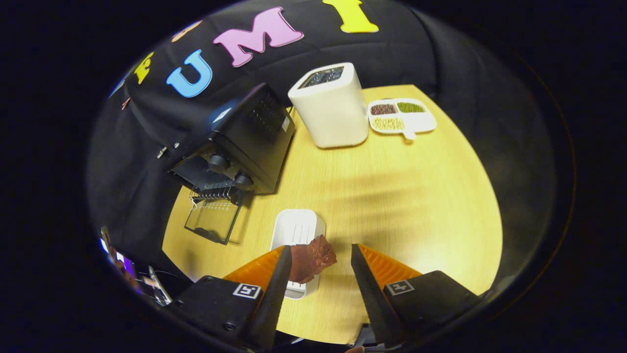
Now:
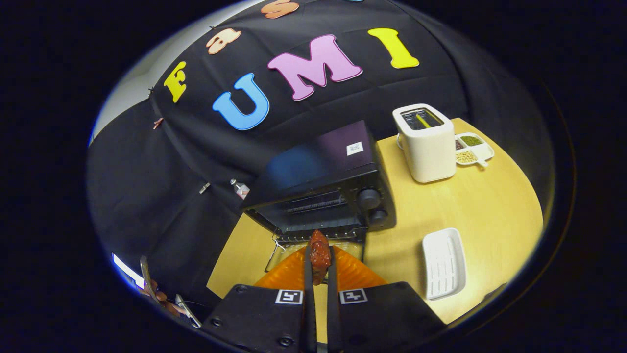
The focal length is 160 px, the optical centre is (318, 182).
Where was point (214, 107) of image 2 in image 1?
[168, 81]
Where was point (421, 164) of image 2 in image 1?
[313, 128]
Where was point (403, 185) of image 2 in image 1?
[304, 149]
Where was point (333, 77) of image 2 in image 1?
[271, 43]
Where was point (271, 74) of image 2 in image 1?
[216, 48]
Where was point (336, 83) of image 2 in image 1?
[275, 48]
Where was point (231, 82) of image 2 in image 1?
[182, 59]
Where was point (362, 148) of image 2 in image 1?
[228, 114]
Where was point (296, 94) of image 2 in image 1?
[235, 62]
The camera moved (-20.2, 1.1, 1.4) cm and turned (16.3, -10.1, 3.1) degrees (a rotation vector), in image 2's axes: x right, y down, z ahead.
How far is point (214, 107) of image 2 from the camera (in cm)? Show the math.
Match in image 1: (168, 81)
Lens distortion: too large to triangulate
Depth by eye ≈ 66.6 cm
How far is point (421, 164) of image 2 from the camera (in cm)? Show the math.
Match in image 1: (313, 128)
Lens distortion: too large to triangulate
Depth by eye ≈ 32.3 cm
